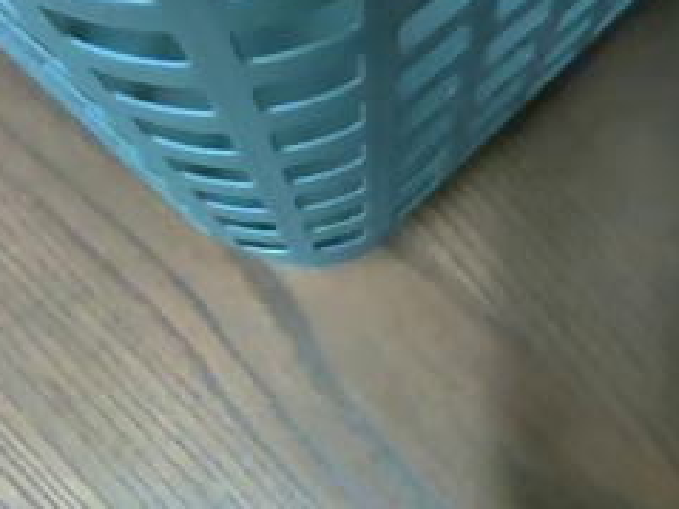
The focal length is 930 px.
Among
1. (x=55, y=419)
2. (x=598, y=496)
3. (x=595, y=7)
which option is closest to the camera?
(x=595, y=7)

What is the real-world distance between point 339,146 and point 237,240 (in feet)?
0.344

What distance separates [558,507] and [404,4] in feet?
0.663

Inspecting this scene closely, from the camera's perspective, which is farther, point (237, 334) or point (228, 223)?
point (237, 334)

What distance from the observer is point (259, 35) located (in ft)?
0.577

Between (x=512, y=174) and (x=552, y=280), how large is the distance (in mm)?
46

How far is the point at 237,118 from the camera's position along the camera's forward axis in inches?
8.09

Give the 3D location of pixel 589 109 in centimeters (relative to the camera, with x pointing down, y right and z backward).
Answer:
(-6.0, 10.3, -37.4)

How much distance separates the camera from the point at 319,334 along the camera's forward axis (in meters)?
0.351

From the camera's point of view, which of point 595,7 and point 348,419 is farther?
point 348,419

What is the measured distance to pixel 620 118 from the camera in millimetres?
372

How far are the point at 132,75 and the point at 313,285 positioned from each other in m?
0.171

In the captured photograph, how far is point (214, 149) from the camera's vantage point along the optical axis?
229 millimetres

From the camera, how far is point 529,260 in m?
0.354

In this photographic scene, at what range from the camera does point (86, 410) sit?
34.8cm

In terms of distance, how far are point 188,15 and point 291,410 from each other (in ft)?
0.652

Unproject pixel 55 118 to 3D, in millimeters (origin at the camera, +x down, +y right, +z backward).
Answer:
(-51, -105, -388)

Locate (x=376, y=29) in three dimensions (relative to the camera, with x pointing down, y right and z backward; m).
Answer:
(-0.044, 0.008, -0.190)

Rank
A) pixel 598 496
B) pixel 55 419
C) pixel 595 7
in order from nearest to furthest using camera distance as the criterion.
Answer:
pixel 595 7
pixel 598 496
pixel 55 419

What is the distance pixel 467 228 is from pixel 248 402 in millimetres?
105

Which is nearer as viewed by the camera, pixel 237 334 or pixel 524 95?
pixel 524 95

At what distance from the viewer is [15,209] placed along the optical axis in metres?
0.377

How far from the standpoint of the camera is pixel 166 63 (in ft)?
0.610
